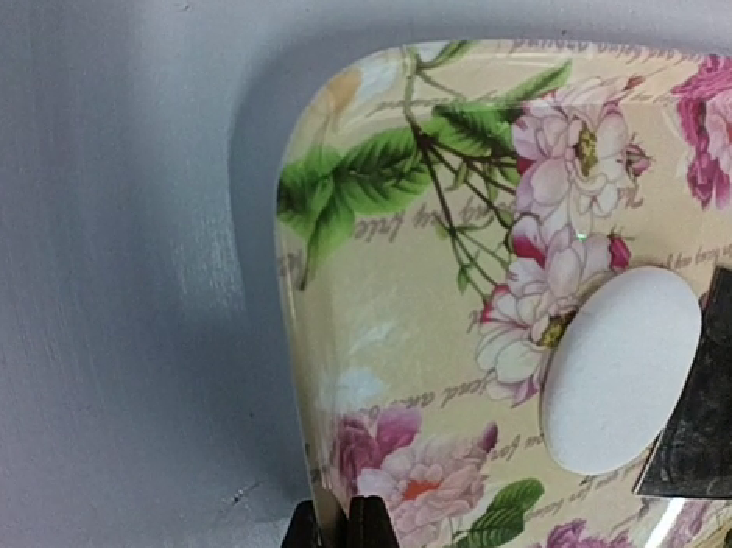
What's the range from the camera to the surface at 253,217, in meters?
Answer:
It's roughly 0.085 meters from the lens.
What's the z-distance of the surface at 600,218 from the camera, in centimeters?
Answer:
About 10.6 centimeters.
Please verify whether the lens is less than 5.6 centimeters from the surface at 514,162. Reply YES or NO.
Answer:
NO
